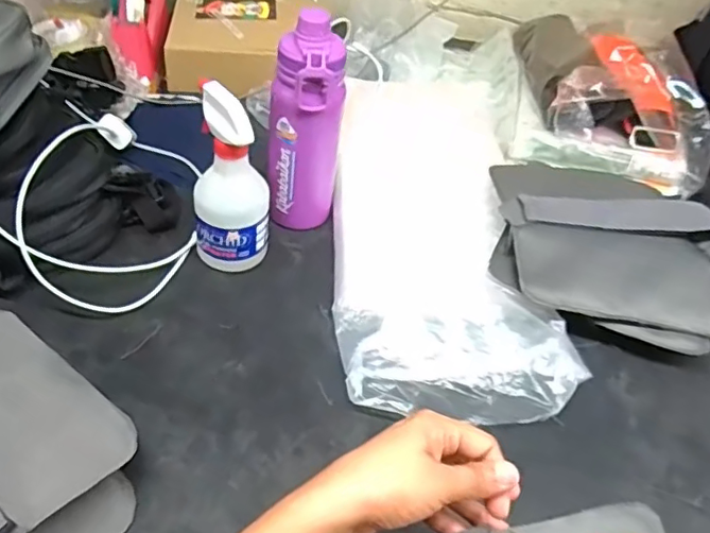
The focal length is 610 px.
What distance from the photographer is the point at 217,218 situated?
0.613 metres

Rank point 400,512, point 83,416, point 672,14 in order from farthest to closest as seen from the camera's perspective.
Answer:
point 672,14 > point 83,416 > point 400,512

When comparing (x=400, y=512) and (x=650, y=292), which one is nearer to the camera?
(x=400, y=512)

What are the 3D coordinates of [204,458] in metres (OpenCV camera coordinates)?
(-0.129, 0.164, 0.504)

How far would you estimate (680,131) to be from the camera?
0.856 metres

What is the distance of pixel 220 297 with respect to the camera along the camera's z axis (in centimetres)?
63.7

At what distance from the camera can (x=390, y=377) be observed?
0.576 meters

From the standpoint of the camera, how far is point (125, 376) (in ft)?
1.798

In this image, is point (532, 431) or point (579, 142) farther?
point (579, 142)

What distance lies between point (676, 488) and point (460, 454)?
0.292 m

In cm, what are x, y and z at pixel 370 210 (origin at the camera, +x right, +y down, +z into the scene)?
(1.7, -6.5, 72.9)

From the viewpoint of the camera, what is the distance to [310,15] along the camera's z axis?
58.6 centimetres

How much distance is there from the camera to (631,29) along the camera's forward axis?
100.0 cm

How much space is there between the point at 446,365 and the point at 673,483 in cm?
21.1

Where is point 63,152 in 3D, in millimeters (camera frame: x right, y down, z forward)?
(-322, -126, 641)

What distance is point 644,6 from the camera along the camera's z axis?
108.1cm

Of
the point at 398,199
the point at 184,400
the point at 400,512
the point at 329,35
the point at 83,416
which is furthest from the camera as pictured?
the point at 398,199

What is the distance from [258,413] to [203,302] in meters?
0.149

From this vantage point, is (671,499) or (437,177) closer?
(671,499)

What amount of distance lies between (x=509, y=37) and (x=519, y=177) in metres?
0.338

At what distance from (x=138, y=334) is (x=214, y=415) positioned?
122mm

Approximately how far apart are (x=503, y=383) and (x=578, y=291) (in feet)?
0.443

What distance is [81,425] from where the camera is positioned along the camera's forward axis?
0.450 metres
